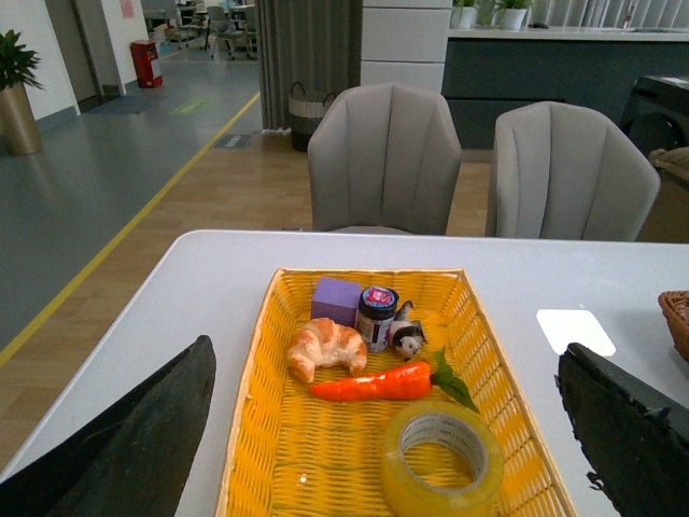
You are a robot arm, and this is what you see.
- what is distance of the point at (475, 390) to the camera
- Roughly 497 mm
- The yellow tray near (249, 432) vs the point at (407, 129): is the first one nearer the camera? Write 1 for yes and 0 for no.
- 1
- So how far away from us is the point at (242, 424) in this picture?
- Roughly 391 mm
